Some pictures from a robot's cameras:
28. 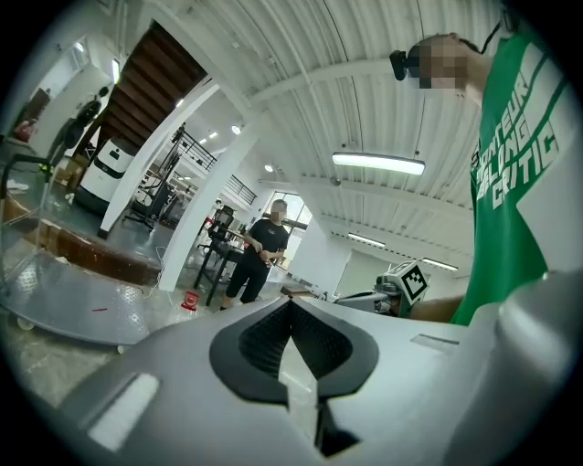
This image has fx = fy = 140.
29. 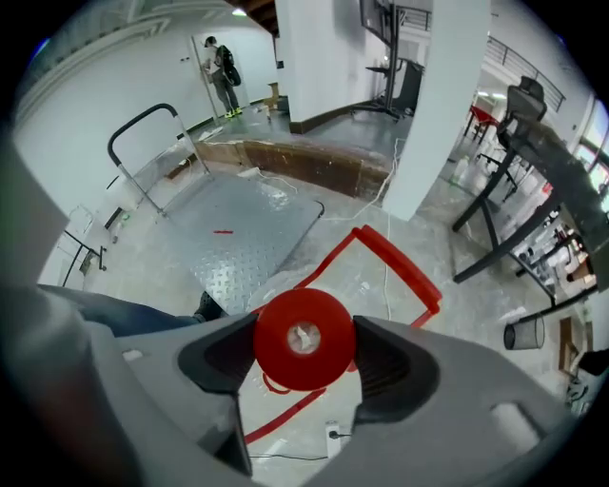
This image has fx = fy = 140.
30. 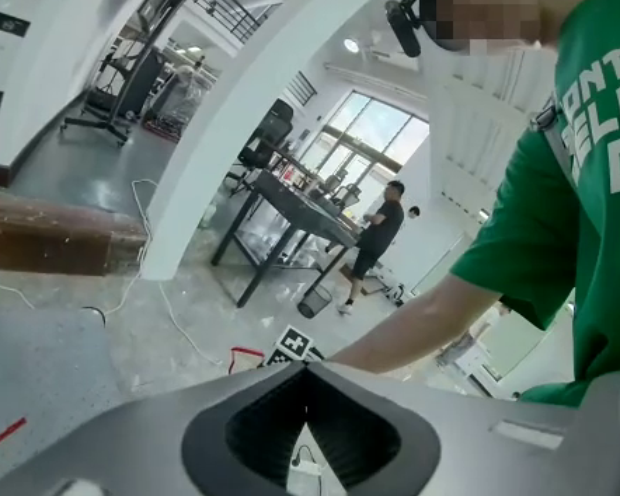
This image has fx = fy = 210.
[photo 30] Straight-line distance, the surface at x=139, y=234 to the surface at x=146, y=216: 0.17m.
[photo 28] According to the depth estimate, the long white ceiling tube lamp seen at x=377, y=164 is 1.44m from the camera.
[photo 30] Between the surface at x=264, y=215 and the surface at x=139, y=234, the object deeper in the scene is the surface at x=264, y=215.
